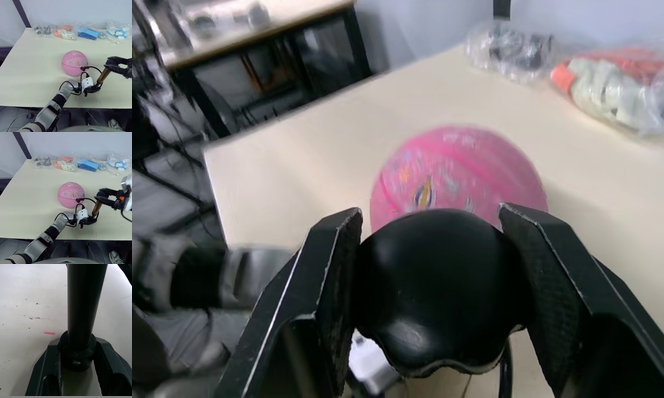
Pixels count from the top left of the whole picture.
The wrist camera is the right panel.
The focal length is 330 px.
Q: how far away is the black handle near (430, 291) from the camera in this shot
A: 2.8 in
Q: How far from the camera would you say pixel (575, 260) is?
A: 2.5 in
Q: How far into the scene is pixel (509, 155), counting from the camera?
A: 11.3 in
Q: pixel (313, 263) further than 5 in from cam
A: no
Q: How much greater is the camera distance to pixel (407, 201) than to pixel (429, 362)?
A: 8.1 in
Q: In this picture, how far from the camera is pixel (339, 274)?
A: 2.8 in
